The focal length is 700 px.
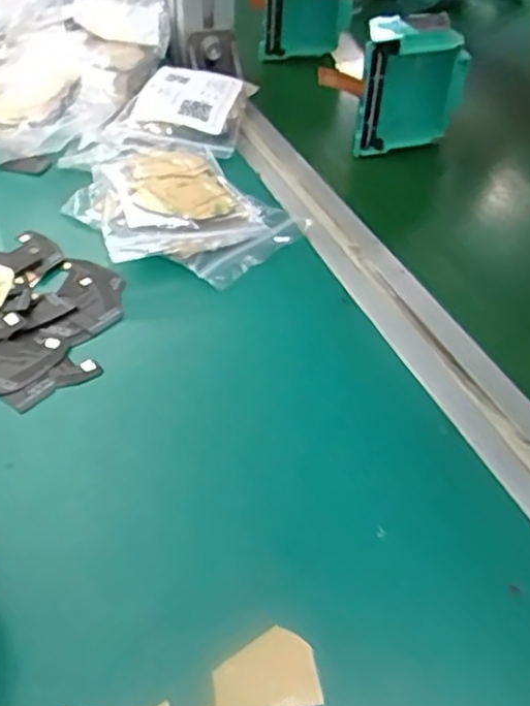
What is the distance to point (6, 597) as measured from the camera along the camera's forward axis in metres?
0.216

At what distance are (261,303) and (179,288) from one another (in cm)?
4.1

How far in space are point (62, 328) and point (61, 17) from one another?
30.1 centimetres

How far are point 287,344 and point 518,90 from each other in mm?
415

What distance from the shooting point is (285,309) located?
328 mm

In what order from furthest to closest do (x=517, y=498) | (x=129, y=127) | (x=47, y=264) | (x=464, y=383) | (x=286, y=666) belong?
(x=129, y=127)
(x=47, y=264)
(x=464, y=383)
(x=517, y=498)
(x=286, y=666)

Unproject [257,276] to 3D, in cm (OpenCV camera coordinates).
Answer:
(-0.4, -3.8, 34.3)

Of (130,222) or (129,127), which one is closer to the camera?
(130,222)

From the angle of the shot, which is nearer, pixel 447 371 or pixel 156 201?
pixel 447 371

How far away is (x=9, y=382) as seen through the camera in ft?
0.920

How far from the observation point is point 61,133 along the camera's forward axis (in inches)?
16.38

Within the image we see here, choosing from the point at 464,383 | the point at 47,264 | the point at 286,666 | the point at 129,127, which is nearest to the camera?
the point at 286,666

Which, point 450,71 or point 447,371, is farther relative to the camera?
point 450,71

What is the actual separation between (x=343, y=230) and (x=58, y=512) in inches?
8.53

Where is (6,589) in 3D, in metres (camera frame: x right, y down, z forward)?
(-0.083, 0.076, 0.218)

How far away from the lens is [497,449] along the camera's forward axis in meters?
0.264

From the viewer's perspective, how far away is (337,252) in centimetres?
36.5

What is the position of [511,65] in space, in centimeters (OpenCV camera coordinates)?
(21.7, -25.4, 63.4)

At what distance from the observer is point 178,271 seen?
0.341 m

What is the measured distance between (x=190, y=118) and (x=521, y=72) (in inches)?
13.19

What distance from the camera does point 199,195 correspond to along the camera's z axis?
0.357 metres

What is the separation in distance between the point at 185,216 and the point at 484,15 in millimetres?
550

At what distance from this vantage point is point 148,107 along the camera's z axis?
1.481 ft
